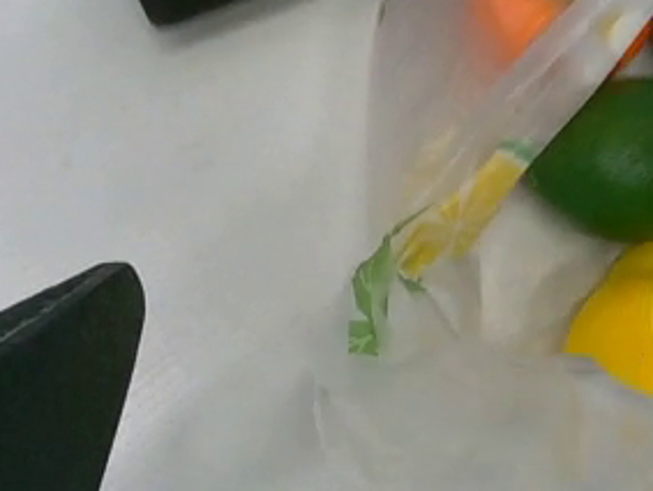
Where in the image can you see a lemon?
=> column 621, row 321
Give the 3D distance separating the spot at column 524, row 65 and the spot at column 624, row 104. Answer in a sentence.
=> My estimate is 0.084 metres.
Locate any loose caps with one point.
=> I can't spot any loose caps.
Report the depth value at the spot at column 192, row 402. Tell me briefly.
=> Maybe 0.349 metres.
